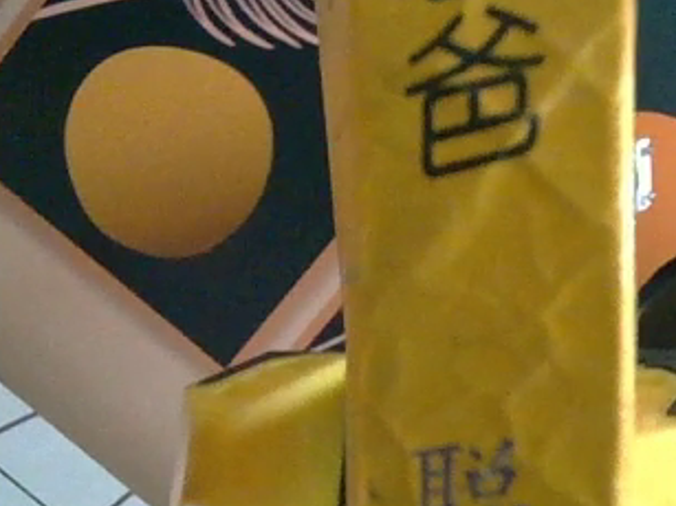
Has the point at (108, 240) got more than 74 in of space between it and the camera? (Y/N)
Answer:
N
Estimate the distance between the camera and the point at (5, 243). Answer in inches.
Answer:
31.6
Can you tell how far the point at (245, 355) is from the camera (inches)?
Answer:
30.6
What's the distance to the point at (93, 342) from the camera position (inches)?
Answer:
31.2
